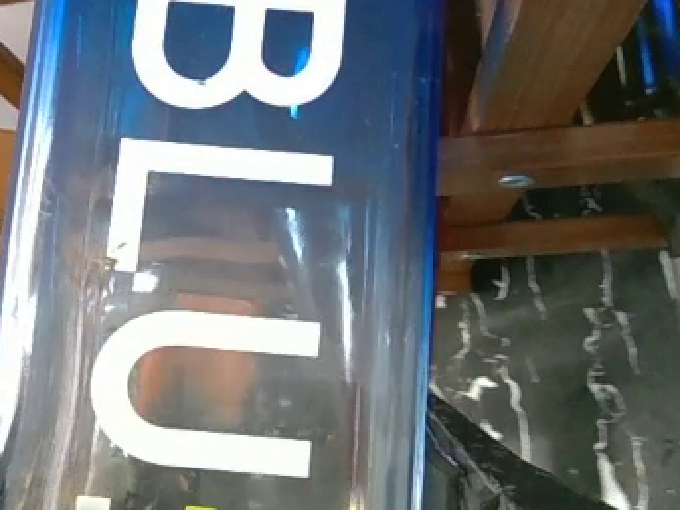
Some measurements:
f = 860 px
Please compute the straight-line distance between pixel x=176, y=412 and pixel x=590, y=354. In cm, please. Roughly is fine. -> They're about 28 cm apart.
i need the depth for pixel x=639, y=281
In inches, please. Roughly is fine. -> Estimated at 14 in.
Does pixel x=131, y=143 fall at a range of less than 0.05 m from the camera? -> Nope.
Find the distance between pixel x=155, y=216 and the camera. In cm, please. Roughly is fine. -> Close to 11 cm.
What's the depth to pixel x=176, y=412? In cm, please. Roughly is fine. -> Pixel x=176, y=412 sits about 11 cm away.
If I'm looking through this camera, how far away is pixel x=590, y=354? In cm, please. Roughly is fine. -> Maybe 36 cm.
